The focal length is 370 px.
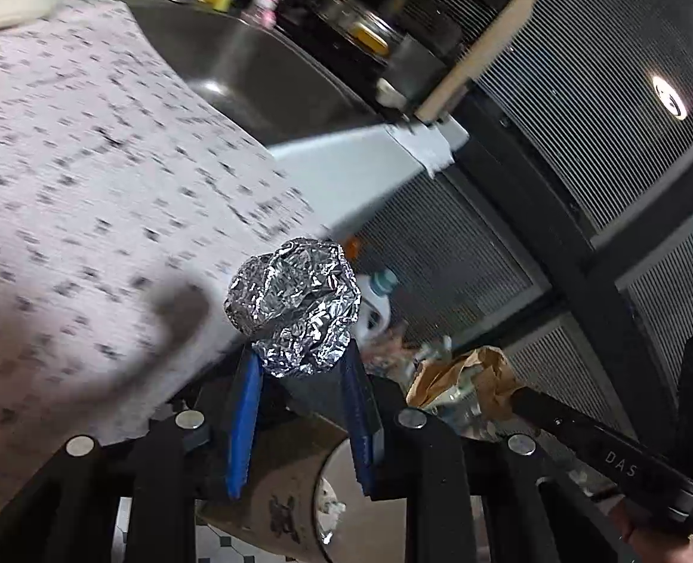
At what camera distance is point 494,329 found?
35.52 inches

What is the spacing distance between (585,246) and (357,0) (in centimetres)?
69.7

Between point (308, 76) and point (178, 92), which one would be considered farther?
point (308, 76)

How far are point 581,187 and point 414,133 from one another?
429mm

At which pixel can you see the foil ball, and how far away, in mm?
[292, 311], 111 mm

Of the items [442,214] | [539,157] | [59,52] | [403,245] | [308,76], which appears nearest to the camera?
[59,52]

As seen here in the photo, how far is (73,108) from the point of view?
19.4cm

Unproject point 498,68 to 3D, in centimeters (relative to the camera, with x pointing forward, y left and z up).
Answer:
(65.5, -34.9, 45.1)

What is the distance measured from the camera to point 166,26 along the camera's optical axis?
40.9cm

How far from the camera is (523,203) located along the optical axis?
0.720 metres

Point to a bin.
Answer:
(358, 526)

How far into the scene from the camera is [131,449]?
64mm

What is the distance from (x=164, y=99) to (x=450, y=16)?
71.2cm

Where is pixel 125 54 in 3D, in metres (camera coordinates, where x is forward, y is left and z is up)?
(0.257, 0.208, 0.220)

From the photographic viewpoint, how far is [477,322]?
0.917 m

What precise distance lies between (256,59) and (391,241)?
21.51 inches

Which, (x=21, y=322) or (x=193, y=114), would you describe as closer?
(x=21, y=322)

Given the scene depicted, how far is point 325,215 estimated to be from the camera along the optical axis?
311 millimetres

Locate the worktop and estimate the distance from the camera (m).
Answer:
[0,234], 0.126 m

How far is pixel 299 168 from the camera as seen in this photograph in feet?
1.058
